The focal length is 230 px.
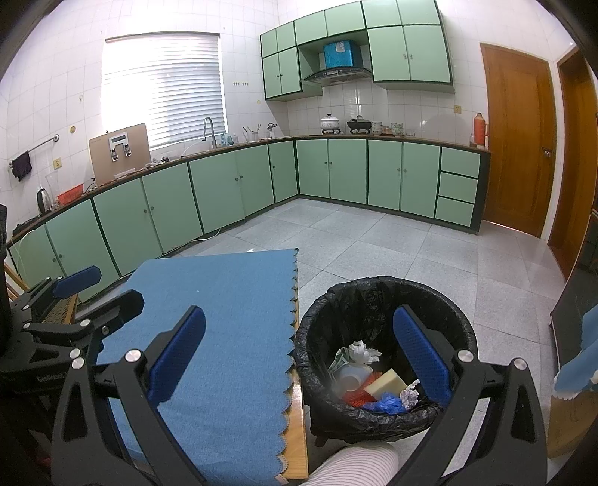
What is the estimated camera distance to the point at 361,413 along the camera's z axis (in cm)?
23.3

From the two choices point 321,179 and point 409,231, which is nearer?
point 409,231

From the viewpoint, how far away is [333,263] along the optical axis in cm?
148.9

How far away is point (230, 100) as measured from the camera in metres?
2.205

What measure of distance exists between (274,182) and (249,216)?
46.1 centimetres

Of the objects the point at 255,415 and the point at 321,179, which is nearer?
the point at 255,415

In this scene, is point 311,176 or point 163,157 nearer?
point 163,157

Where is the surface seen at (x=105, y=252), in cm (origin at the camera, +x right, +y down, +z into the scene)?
(-145.9, 6.0, 124.3)

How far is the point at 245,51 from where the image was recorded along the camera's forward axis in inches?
80.97

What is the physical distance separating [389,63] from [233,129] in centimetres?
185.8

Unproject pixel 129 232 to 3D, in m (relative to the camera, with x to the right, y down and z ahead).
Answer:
(-1.306, -0.090, 1.389)

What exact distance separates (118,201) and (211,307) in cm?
144.5

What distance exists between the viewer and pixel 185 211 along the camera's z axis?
1.737 meters

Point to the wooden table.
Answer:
[297, 441]

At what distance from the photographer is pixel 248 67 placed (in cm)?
218.2

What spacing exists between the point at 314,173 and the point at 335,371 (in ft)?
7.669

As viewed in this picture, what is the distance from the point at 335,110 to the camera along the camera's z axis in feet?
8.090

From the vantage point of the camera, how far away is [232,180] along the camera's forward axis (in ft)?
6.614
